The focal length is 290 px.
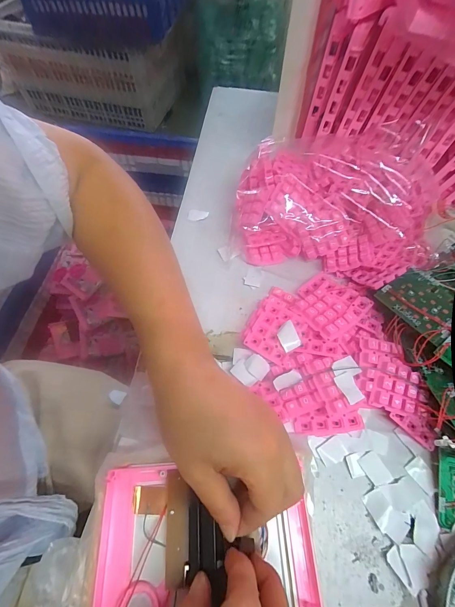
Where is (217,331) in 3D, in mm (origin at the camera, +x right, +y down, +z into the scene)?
(-11, 33, 339)

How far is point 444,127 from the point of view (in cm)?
35.8

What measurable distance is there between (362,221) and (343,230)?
40 mm

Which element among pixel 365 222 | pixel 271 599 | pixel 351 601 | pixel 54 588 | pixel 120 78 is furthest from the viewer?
pixel 120 78

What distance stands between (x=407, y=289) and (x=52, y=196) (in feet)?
1.174

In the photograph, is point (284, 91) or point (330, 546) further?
point (284, 91)

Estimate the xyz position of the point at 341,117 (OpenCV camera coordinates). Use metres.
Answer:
(0.160, -0.261, 0.402)

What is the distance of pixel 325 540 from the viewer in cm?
25.6

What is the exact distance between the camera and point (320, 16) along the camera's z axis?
38.1 cm

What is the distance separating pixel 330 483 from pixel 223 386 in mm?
172

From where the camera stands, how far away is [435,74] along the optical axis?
33.1 cm

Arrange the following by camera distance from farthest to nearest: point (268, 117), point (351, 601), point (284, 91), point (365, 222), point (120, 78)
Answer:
point (120, 78) → point (268, 117) → point (284, 91) → point (365, 222) → point (351, 601)

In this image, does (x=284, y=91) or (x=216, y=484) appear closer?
(x=216, y=484)

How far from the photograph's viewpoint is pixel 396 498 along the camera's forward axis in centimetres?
26.9

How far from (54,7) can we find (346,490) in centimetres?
190.0

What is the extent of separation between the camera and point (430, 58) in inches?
12.68

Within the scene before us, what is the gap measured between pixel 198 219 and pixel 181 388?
0.301 metres

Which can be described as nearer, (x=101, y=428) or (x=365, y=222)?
(x=101, y=428)

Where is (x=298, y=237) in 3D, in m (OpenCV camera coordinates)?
(0.093, -0.086, 0.376)

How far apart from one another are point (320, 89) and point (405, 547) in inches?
21.60

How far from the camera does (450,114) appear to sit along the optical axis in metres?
0.348

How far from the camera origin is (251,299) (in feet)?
1.177

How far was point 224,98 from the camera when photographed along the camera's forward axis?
0.608m
